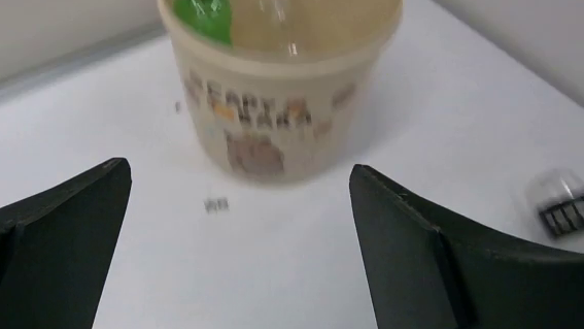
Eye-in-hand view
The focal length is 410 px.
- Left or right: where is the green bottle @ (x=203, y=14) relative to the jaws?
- left
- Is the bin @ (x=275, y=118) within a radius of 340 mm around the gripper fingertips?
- yep
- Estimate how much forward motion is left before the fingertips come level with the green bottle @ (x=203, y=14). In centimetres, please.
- approx. 25.7 cm
